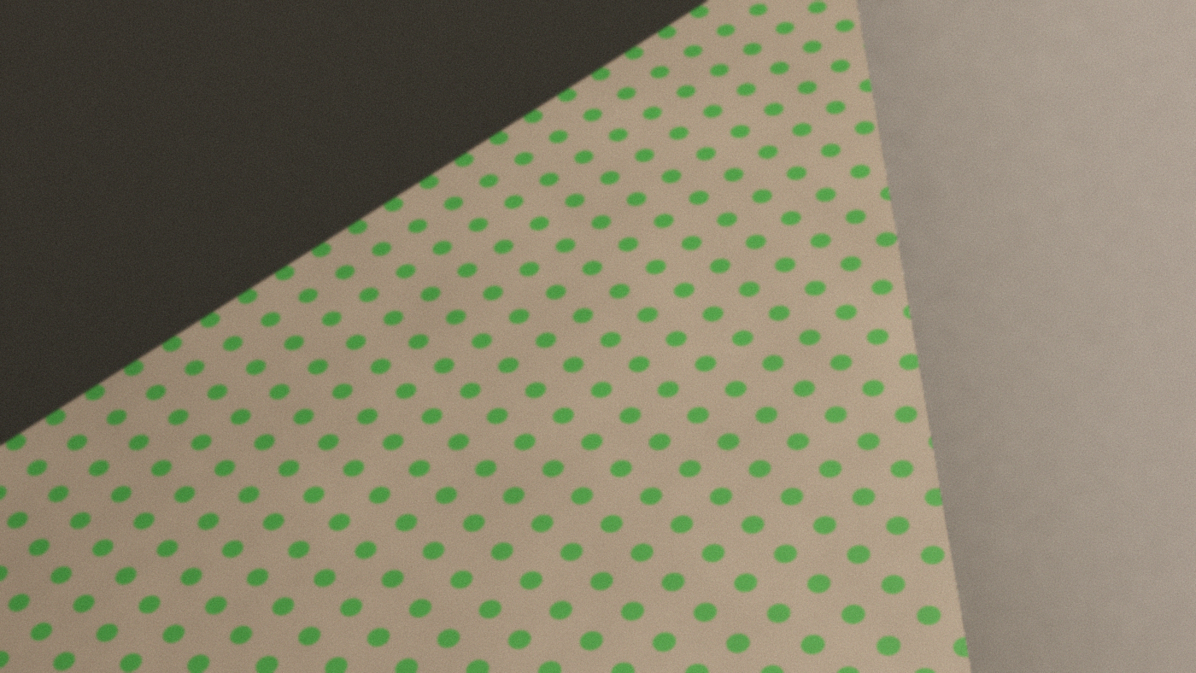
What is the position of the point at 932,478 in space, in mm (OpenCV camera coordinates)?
(123, 52, 914)

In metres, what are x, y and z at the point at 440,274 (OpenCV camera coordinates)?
(-0.066, -0.026, 1.031)

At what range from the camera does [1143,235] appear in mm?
248

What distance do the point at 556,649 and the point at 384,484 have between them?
4.34 inches

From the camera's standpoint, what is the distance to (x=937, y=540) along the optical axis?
2.933 feet

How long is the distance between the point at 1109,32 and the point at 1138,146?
0.014 meters

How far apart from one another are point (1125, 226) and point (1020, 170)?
0.012m

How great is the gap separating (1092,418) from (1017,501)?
0.021 metres

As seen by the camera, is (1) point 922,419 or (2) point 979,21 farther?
(1) point 922,419

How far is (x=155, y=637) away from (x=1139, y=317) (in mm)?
714

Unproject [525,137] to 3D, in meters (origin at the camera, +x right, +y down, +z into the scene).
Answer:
(-0.031, -0.087, 1.080)

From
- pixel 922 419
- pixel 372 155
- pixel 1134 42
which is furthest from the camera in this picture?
pixel 372 155

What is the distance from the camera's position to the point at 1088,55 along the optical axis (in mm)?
234

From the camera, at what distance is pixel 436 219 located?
1054 millimetres

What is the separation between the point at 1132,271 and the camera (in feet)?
0.824

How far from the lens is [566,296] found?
1.010 meters

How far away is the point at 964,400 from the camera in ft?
0.918

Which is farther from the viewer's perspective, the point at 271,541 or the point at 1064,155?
the point at 271,541

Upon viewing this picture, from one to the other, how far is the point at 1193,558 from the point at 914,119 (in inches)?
2.50

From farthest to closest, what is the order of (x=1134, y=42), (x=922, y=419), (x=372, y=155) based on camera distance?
(x=372, y=155) → (x=922, y=419) → (x=1134, y=42)

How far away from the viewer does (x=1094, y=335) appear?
258 millimetres

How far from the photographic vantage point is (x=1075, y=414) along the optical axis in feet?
0.876
